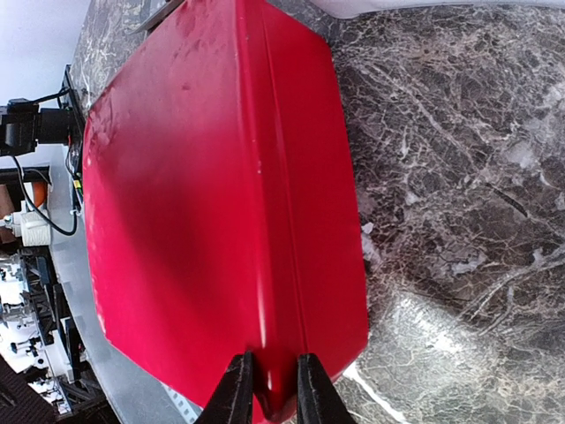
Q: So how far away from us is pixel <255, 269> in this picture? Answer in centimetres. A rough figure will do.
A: roughly 9 centimetres
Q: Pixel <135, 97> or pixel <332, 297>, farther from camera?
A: pixel <135, 97>
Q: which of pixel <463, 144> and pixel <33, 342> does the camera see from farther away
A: pixel <33, 342>
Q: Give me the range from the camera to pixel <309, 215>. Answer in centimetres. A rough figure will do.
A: roughly 10 centimetres
